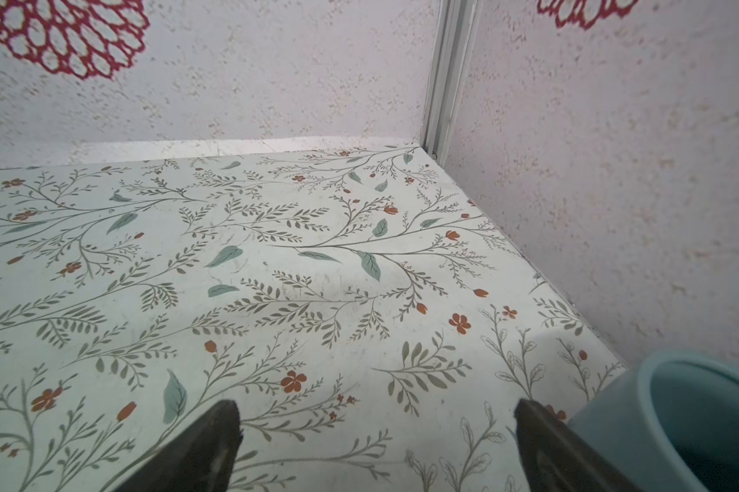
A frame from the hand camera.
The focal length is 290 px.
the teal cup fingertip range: 172 mm
